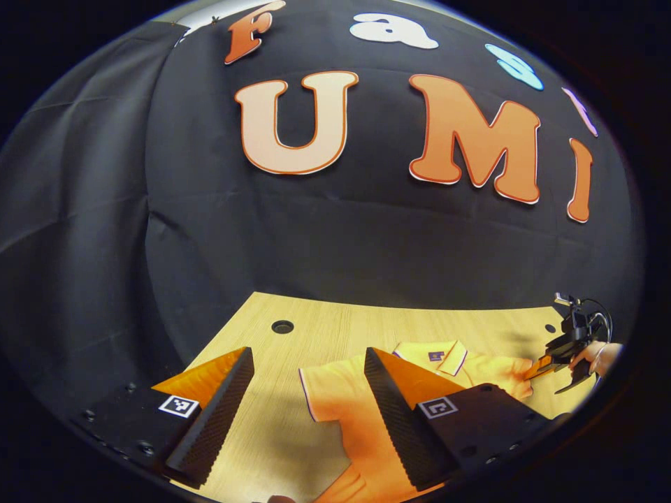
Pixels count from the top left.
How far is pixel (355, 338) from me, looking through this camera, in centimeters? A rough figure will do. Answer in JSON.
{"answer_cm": 50}
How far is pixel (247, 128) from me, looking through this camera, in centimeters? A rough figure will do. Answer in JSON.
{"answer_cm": 44}
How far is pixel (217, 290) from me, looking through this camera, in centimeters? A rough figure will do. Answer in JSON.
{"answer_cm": 60}
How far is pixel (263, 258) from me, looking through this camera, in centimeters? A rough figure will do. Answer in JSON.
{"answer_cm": 59}
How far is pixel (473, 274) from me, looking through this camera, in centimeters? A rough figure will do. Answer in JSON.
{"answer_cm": 54}
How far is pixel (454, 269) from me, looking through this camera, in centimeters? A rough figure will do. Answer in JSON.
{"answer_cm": 54}
